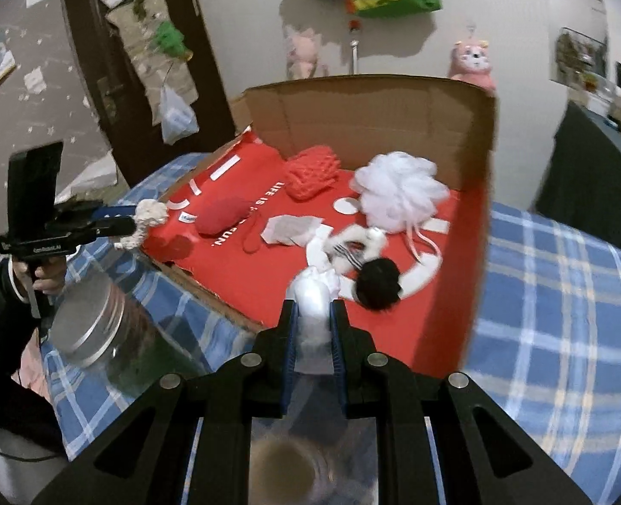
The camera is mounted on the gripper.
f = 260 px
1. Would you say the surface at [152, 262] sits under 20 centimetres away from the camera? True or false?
false
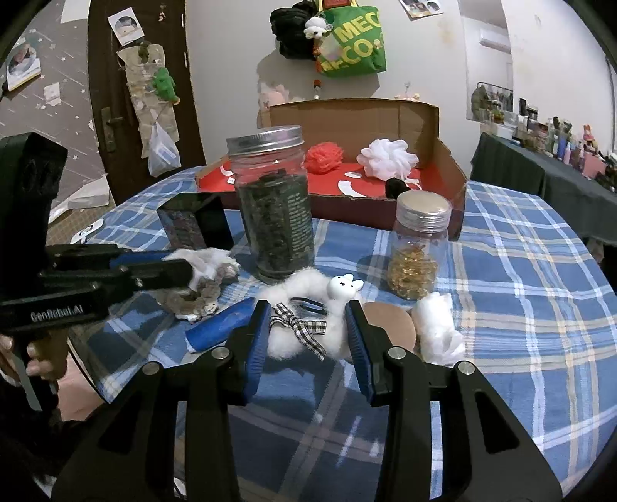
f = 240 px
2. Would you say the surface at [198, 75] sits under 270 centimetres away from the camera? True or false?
true
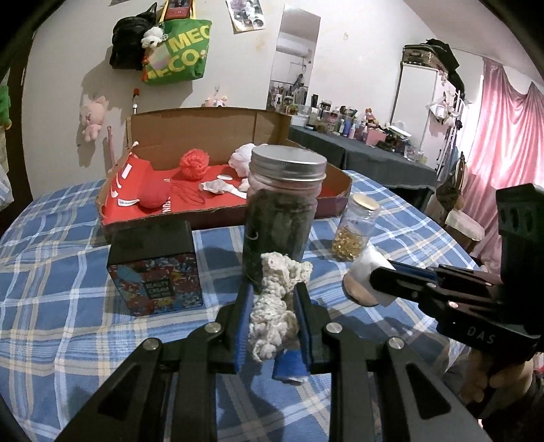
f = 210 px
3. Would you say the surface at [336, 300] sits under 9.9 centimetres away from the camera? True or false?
false
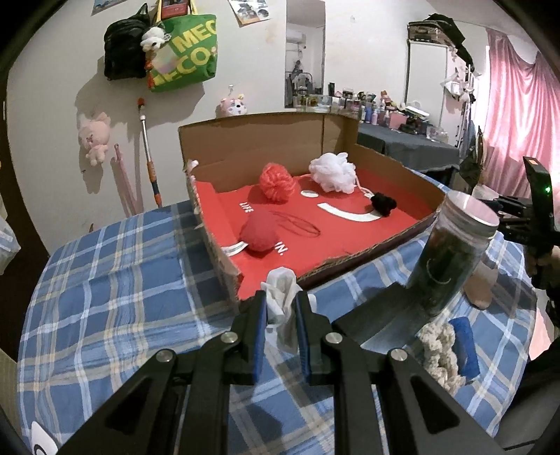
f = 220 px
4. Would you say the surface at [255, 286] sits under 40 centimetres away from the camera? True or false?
true
